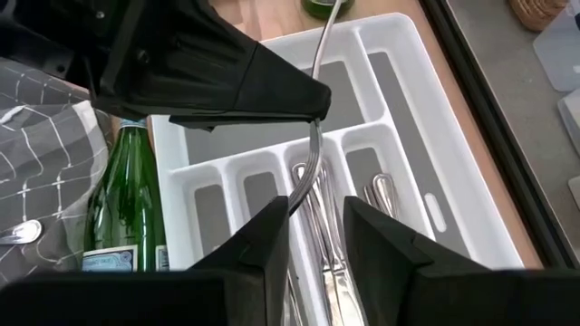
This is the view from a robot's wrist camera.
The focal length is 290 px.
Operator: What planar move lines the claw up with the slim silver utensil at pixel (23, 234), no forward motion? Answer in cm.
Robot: 27.3 centimetres left, then 11.2 centimetres down
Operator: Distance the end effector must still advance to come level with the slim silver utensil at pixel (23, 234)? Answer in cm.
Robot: 14.8 centimetres
